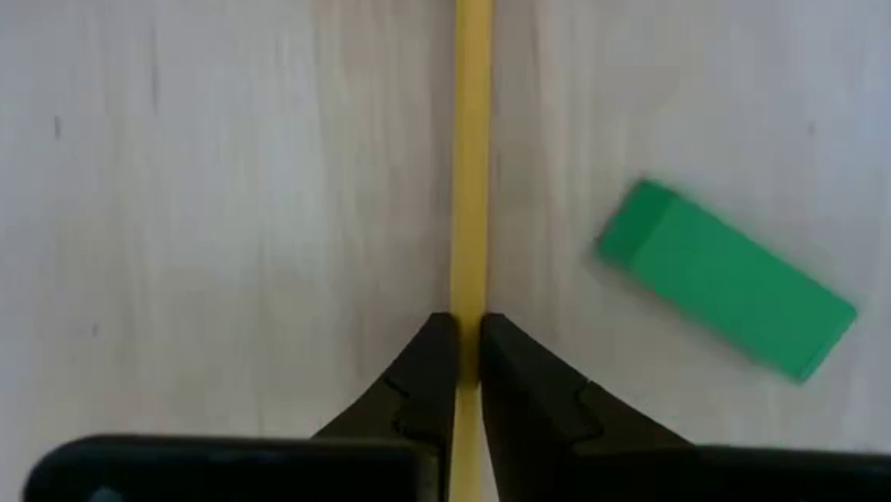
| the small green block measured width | 1.9cm |
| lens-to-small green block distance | 10.0cm |
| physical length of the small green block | 5.1cm |
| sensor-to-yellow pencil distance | 10.1cm |
